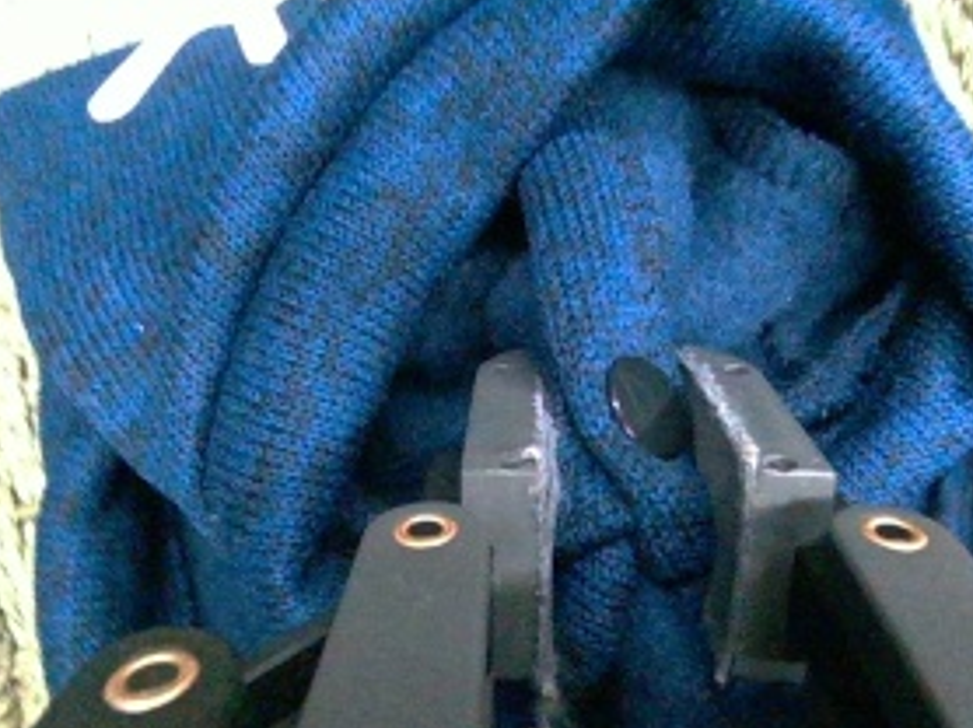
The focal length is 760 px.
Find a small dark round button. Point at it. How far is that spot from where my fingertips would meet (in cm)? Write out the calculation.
Where the fingertips would meet: pixel (611, 414), depth ~ 11.4 cm
Small dark round button: pixel (645, 400), depth ~ 9.2 cm
Ahead = object depth - fingertip depth = 9.2 - 11.4 = -2.2 cm
Right of the fingertips ~ 0.2 cm
Down from the fingertips ~ -0.3 cm
Total distance = sqrt(ahead**2 + right**2 + down**2) = sqrt((-2.2)**2 + 0.2**2 + (-0.3)**2) = 2.2 cm
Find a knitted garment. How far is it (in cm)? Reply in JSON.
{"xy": [589, 155], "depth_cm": 9.4}
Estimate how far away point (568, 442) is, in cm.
9.3
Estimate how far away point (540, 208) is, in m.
0.093
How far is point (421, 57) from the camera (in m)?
0.091
